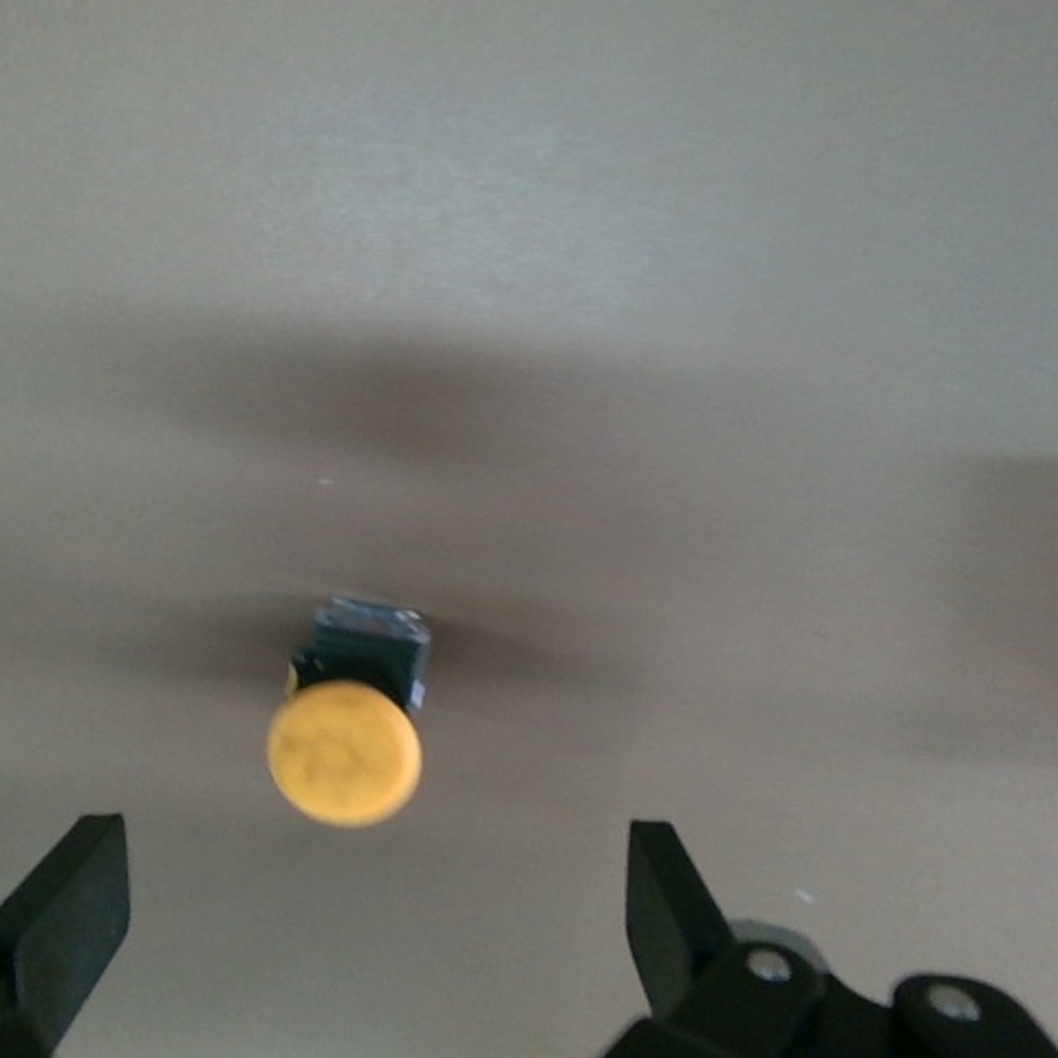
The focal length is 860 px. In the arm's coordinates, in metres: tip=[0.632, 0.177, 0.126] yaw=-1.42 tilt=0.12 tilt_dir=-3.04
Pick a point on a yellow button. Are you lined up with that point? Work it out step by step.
Yellow button: pixel (344, 750)
Where the gripper would land: (398, 716)
Error right in the image ≈ -0.013 m
Error up in the image ≈ -0.007 m
Image right, in the arm's axes = (cos(yaw), sin(yaw)) = (cos(-1.42), sin(-1.42)) = (0.150, -0.989)
Image up, in the arm's axes = (-sin(yaw), cos(yaw)) = (0.989, 0.150)
Move = error right * image right + error up * image up = -0.013 * (0.150, -0.989) + (-0.007) * (0.989, 0.150) = (-0.009, 0.012) m
New position = tip + move = (0.632, 0.177) + (-0.009, 0.012) = (0.623, 0.189) m
Distance to move = sqrt((-0.009)^2 + 0.012^2) = 0.015 m
Lined up (within 0.02 m)? 0.015 < 0.02, so yes
